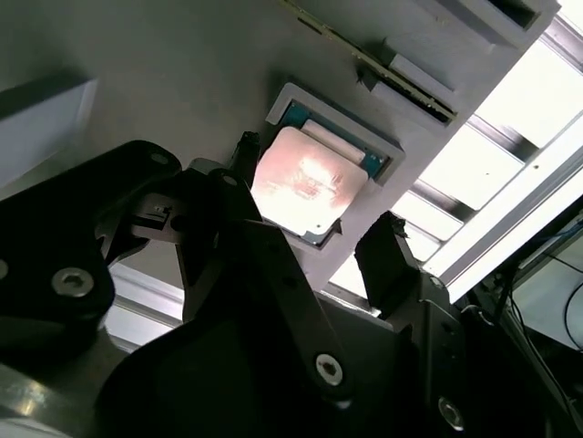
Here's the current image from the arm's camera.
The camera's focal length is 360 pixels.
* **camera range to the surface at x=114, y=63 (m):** 0.14
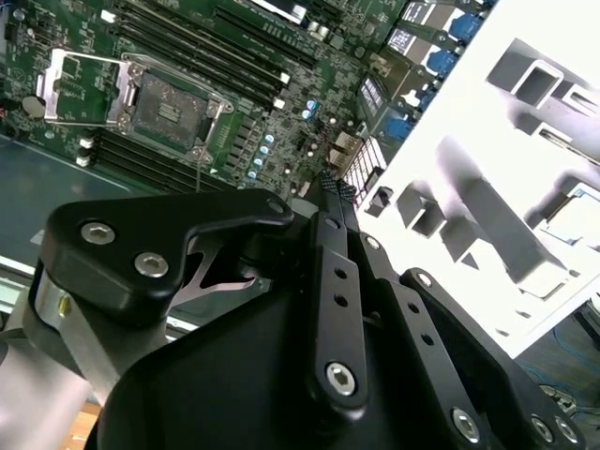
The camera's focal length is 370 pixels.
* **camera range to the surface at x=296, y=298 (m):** 0.09
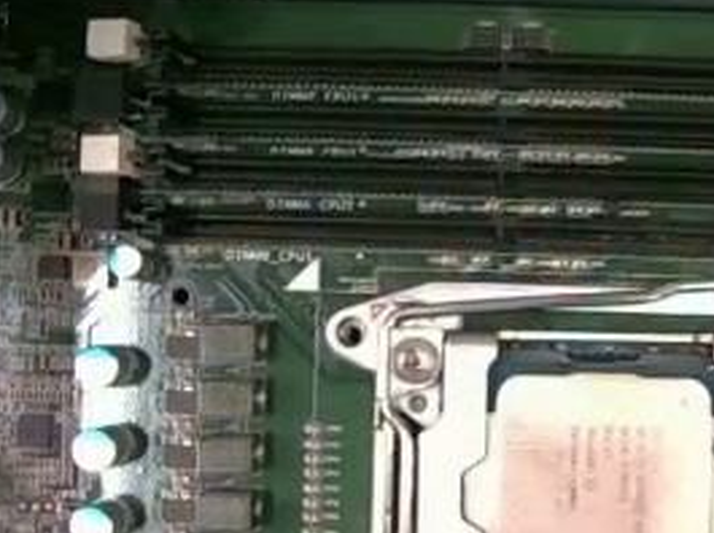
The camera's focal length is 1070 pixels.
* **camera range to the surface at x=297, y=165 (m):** 0.20
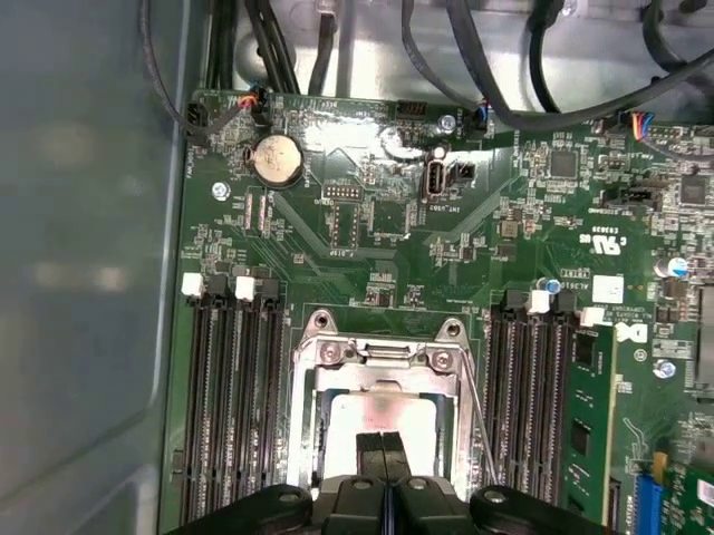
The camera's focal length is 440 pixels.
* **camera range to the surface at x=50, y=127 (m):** 0.11
